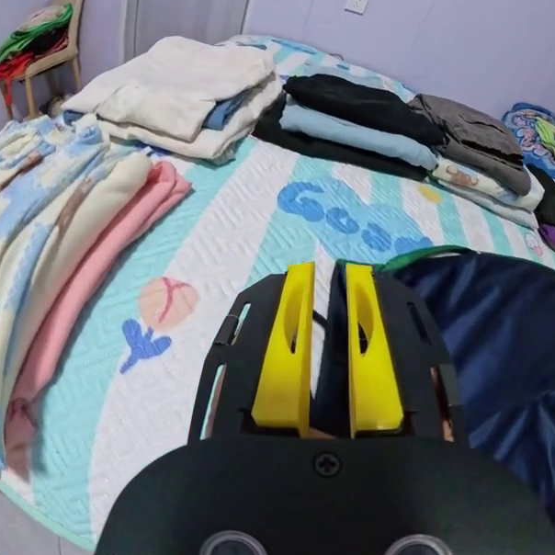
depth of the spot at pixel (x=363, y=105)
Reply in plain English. I'd say 460 mm.
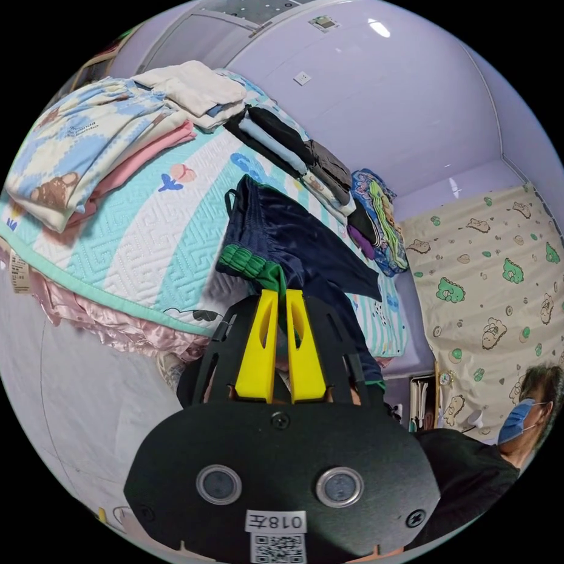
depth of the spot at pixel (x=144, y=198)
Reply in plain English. I'd say 225 mm.
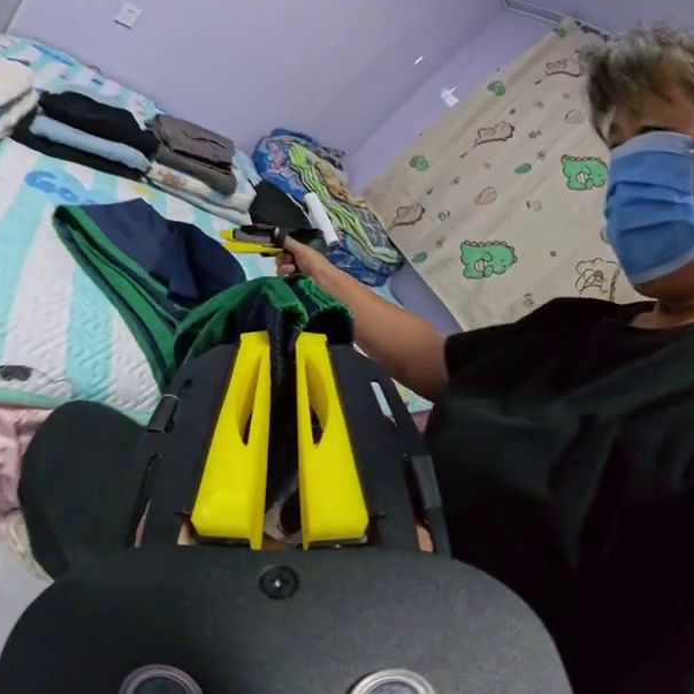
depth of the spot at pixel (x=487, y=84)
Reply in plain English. I'd say 1617 mm.
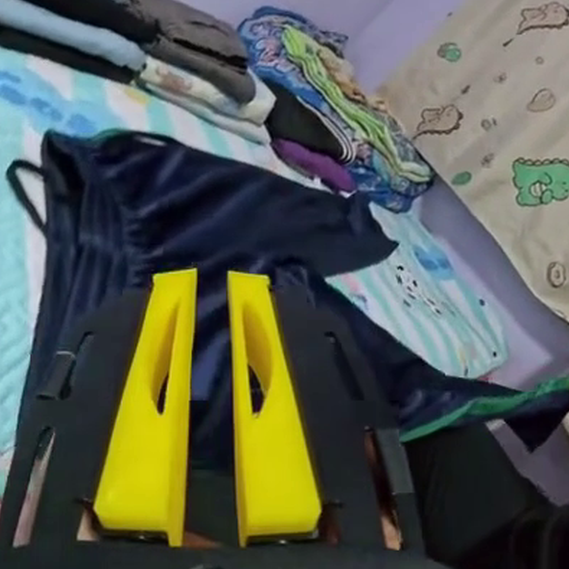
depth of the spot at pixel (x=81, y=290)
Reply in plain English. I'd say 328 mm.
